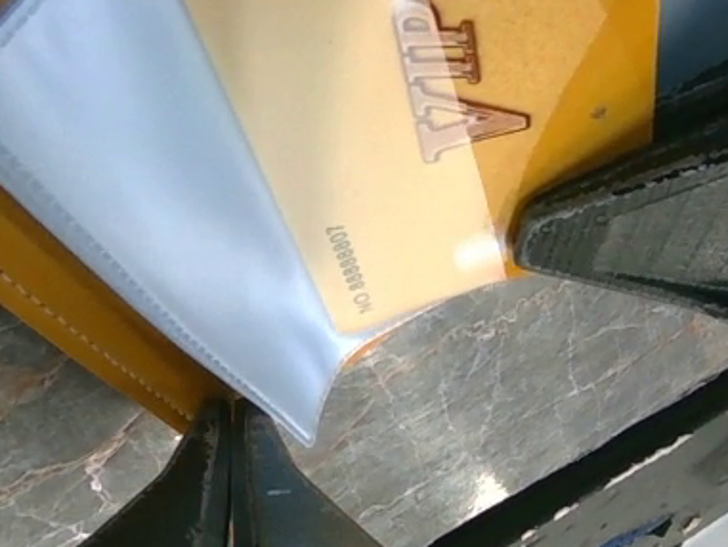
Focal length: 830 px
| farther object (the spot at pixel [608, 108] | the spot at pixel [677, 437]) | The spot at pixel [677, 437]. |
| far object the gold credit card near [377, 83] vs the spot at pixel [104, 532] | The gold credit card near [377, 83]. |
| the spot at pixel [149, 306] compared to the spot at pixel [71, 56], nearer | The spot at pixel [71, 56]. |
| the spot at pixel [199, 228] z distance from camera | 105 mm. |
